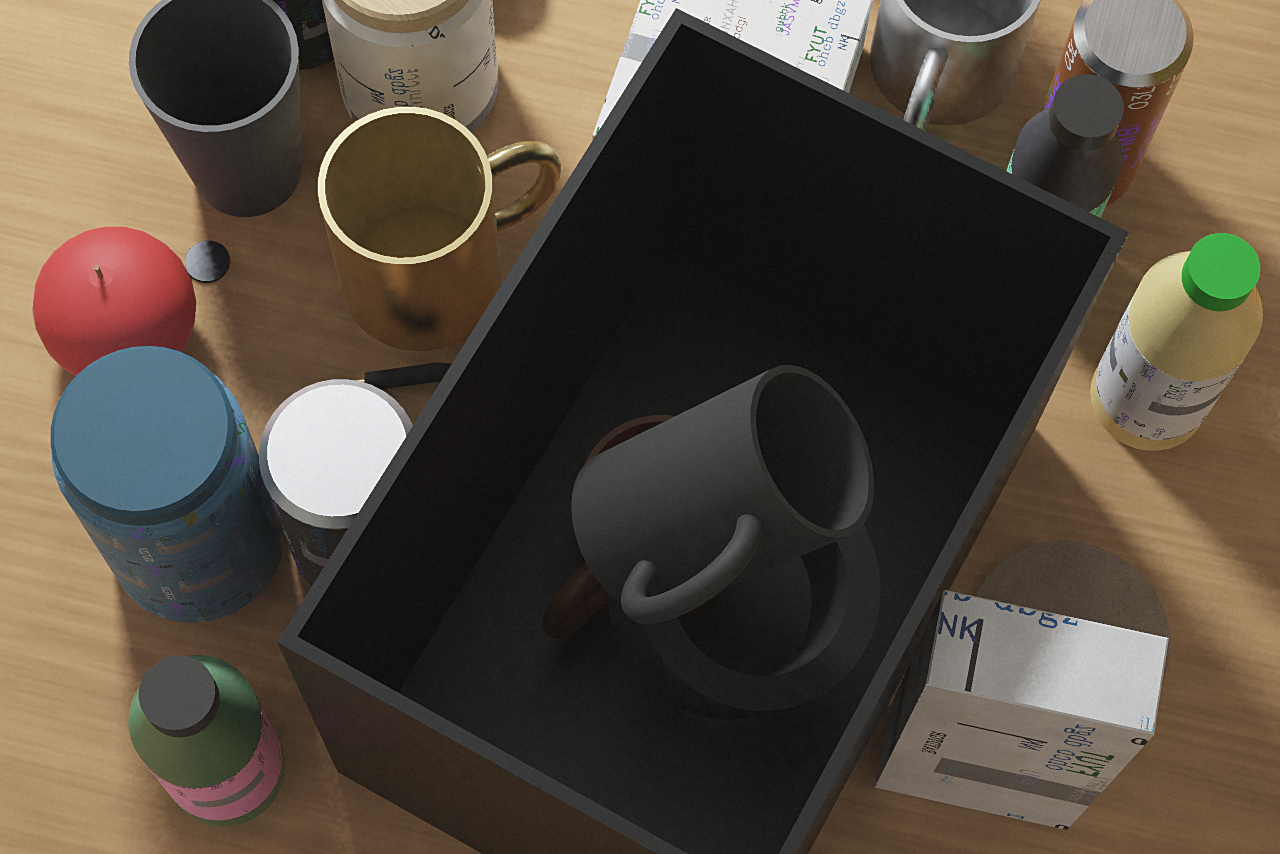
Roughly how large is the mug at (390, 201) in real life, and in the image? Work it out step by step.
Physical size ≈ 9.6 cm
Edges: (322, 163), (499, 263)
Size in pixels = √((499 - 322)² + (263 - 163)²) = 203 px
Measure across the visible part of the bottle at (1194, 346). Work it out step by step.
Physical size ≈ 5.3 cm
Edges: (1126, 311), (1236, 369)
Size in pixels = √((1236 - 1126)² + (369 - 311)²) = 124 px
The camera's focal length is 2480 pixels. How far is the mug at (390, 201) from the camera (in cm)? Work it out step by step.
Depth = focal length · physical size / size in pixels = 2480 · 9.6 / 203 = 117.3 cm
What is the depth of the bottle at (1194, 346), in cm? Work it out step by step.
Depth = focal length · physical size / size in pixels = 2480 · 5.3 / 124 = 106.0 cm
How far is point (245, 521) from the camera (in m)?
1.046
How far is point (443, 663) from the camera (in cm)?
111.7
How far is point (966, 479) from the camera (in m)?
1.151
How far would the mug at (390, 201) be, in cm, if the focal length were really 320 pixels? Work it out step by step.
Depth = focal length · physical size / size in pixels = 320 · 9.6 / 203 = 15.1 cm
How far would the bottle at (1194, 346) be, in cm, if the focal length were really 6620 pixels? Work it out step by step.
Depth = focal length · physical size / size in pixels = 6620 · 5.3 / 124 = 283.0 cm
